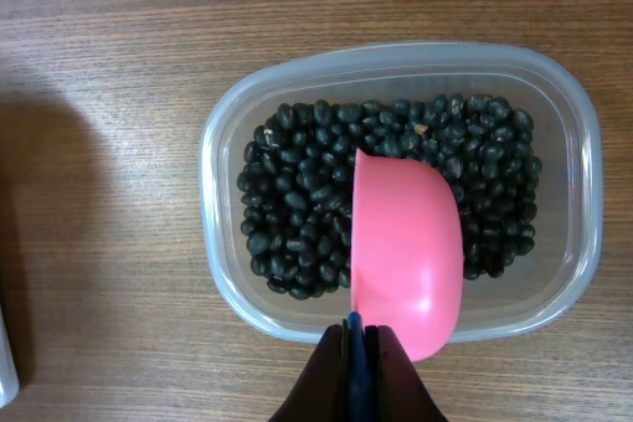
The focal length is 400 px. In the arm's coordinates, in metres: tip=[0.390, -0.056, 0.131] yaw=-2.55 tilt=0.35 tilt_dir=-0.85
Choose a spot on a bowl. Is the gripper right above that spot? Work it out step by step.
Bowl: pixel (412, 70)
Where the gripper would land: (364, 311)
Offset right in the image ≈ 0.017 m
Offset up in the image ≈ 0.080 m
Image right, in the arm's axes = (cos(yaw), sin(yaw)) = (cos(-2.55), sin(-2.55)) = (-0.830, -0.558)
Image up, in the arm's axes = (-sin(yaw), cos(yaw)) = (0.558, -0.830)
Move = offset right * image right + offset up * image up = 0.017 * (-0.830, -0.558) + 0.080 * (0.558, -0.830) = (0.031, -0.076) m
Target = tip + move = (0.390, -0.056) + (0.031, -0.076) = (0.421, -0.132) m
Distance to move = sqrt(0.031^2 + (-0.076)^2) = 0.082 m
Lined up (within 0.02 m)? 0.082 >= 0.02, so no
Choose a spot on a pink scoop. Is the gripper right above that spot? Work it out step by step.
Pink scoop: pixel (407, 258)
Where the gripper would land: (364, 311)
Offset right in the image ≈ 0.012 m
Offset up in the image ≈ 0.015 m
Image right, in the arm's axes = (cos(yaw), sin(yaw)) = (cos(-2.55), sin(-2.55)) = (-0.830, -0.558)
Image up, in the arm's axes = (-sin(yaw), cos(yaw)) = (0.558, -0.830)
Move = offset right * image right + offset up * image up = 0.012 * (-0.830, -0.558) + 0.015 * (0.558, -0.830) = (-0.002, -0.019) m
Target = tip + move = (0.390, -0.056) + (-0.002, -0.019) = (0.388, -0.075) m
Distance to move = sqrt((-0.002)^2 + (-0.019)^2) = 0.019 m
Lined up (within 0.02 m)? 0.019 < 0.02, so yes
